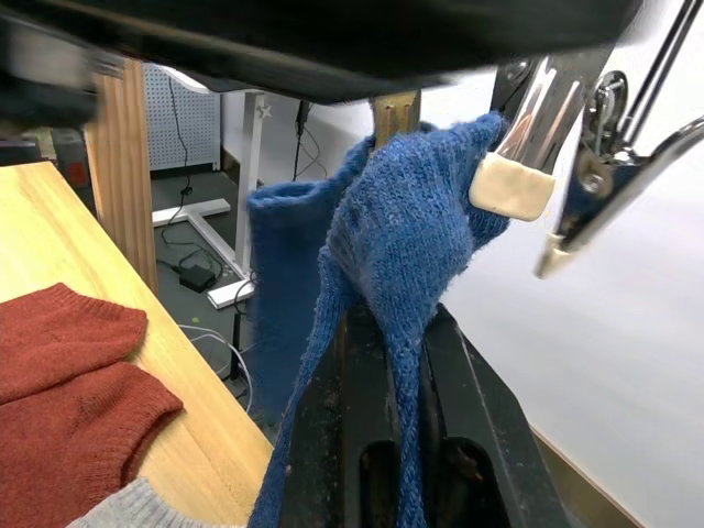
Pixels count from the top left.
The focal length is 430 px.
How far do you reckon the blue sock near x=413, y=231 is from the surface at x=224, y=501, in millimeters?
approx. 215 millimeters
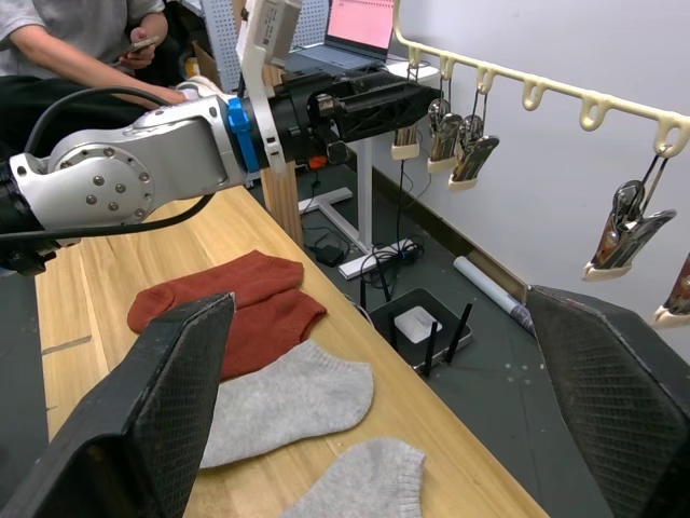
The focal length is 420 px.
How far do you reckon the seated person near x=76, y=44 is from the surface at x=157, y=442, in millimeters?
approx. 1169 millimeters
